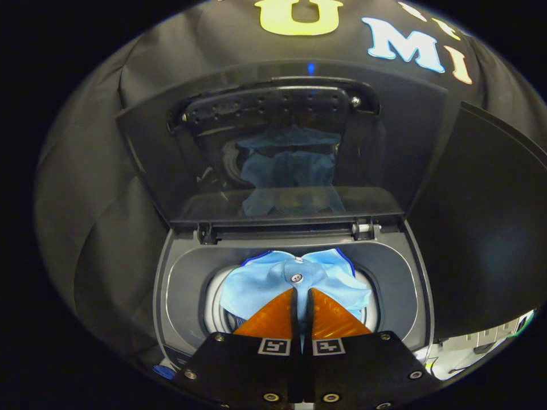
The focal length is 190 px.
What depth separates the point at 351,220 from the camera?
0.26 m

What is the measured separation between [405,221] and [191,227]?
356 millimetres

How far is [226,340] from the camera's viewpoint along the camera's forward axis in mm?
63

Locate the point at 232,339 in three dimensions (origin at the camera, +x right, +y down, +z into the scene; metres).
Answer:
(-0.023, 0.071, 0.065)

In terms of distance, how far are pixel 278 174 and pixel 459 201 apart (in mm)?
281

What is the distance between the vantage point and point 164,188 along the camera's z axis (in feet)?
0.83

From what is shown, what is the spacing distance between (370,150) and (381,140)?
18 mm

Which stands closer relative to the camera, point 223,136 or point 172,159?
point 223,136

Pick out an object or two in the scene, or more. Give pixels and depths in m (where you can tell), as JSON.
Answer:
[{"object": "light blue garment", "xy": [257, 284]}, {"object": "lid", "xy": [165, 148], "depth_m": 0.197}, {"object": "washing machine", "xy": [399, 278], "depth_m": 0.198}]

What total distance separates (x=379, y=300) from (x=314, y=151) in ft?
0.87

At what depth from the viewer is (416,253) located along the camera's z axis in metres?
0.20

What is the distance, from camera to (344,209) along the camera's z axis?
0.25 meters

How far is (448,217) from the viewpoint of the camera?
0.20 metres

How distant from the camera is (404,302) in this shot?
0.571 ft

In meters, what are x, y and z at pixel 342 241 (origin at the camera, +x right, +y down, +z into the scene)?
(0.096, 0.060, 0.245)

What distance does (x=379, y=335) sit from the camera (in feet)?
0.18

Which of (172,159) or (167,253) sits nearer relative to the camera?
(172,159)

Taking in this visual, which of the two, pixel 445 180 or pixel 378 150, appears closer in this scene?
pixel 378 150
